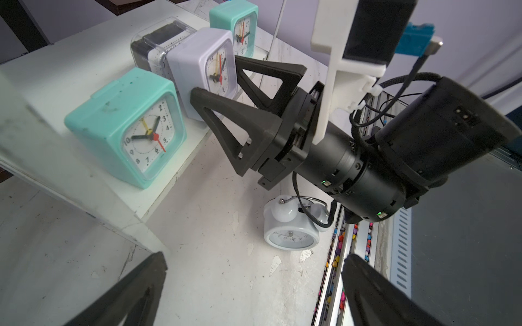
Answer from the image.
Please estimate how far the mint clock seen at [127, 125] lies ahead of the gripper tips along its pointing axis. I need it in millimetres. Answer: 42 millimetres
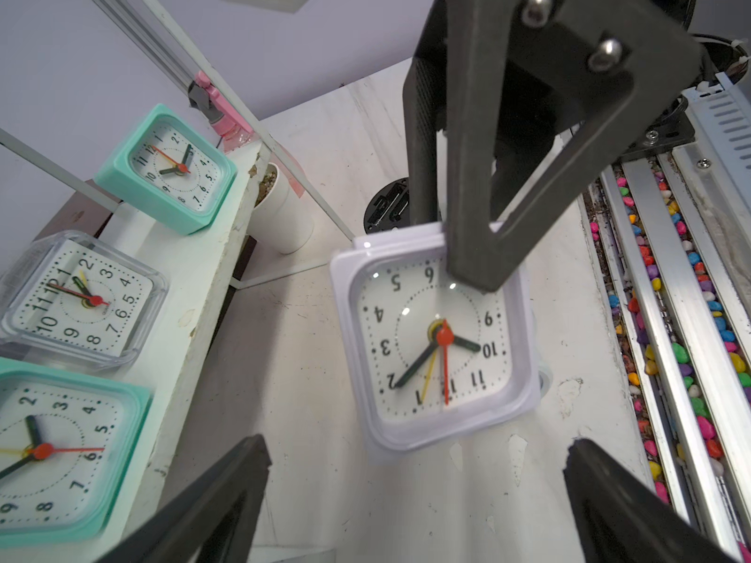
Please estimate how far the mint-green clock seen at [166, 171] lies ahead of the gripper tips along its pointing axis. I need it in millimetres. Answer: 161 millimetres
